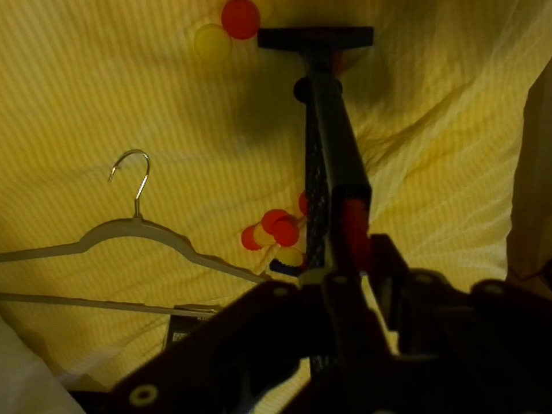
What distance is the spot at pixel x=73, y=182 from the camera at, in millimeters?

421 millimeters.

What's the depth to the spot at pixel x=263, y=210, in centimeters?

46.4 centimeters.

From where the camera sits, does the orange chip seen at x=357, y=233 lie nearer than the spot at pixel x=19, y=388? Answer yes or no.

Yes.

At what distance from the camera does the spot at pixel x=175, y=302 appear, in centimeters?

53.0 centimeters.

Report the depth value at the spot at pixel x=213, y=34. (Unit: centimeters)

35.4 centimeters.

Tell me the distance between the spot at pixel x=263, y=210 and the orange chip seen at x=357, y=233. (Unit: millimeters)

304 millimeters.

